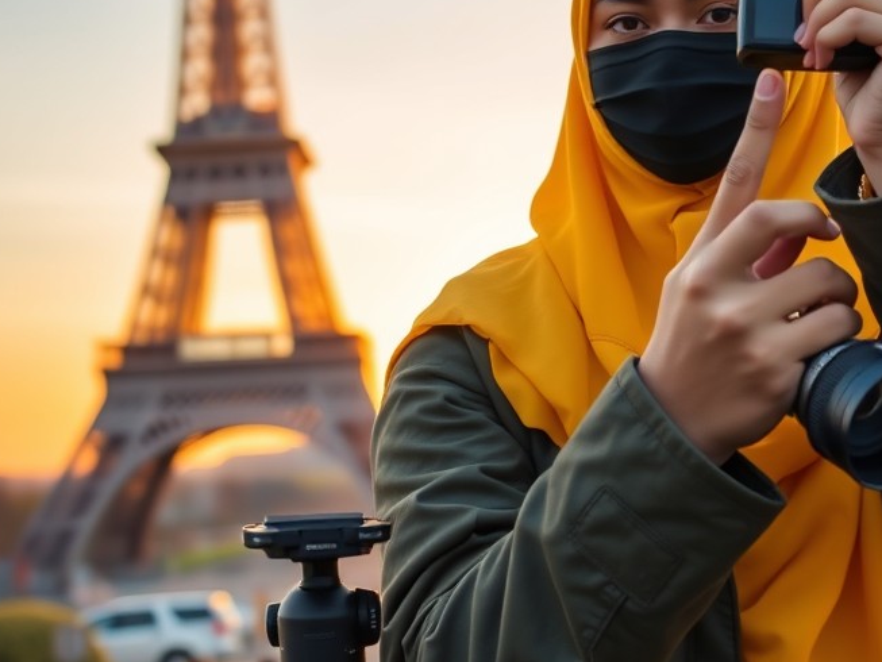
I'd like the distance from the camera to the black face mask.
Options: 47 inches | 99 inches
47 inches
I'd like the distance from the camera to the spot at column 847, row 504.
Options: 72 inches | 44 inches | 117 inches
44 inches
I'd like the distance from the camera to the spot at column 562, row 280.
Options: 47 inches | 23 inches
47 inches
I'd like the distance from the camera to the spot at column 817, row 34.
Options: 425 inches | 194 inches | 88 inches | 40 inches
40 inches
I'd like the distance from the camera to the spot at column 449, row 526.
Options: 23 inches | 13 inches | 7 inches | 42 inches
42 inches
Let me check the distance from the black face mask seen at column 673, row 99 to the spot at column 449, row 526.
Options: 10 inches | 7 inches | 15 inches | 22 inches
10 inches
